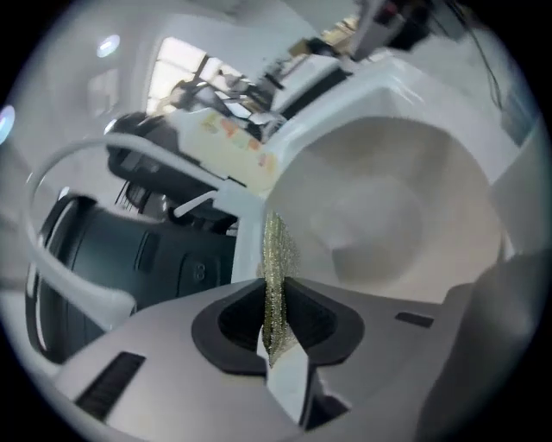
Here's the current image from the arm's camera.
Operator: Work out which of the spot at pixel column 246, row 145 and the spot at pixel column 346, row 131 is closer to the camera.
Robot: The spot at pixel column 346, row 131.
Operator: Compute the depth of the scrubber seen at column 273, row 286 in camera coordinates. (in centimeters)
Robot: Approx. 10.0 centimetres.
Operator: What's the distance between the scrubber seen at column 273, row 286 and the spot at pixel column 246, row 145, in centimeters?
Robot: Approx. 26.5 centimetres.
Operator: Measure how far the spot at pixel column 305, row 206 and the spot at pixel column 346, row 131 are from each other. (in centimeters)
Robot: Approx. 15.1 centimetres.
Operator: Using depth, how far is the spot at pixel column 316, row 152 from the spot at pixel column 271, row 323, in centimeters?
Robot: Approx. 25.0 centimetres.
Operator: How far is the spot at pixel column 166, row 155 located from the spot at pixel column 284, row 118, in centimeters?
Robot: Approx. 69.6 centimetres.
Operator: I'd like the distance from the camera to the spot at pixel column 271, row 323. (in centimeters)
Robot: Approx. 9.2 centimetres.
Operator: ok so the spot at pixel column 305, row 206 and the spot at pixel column 166, row 155, which one is further away from the camera in this shot
Robot: The spot at pixel column 305, row 206.
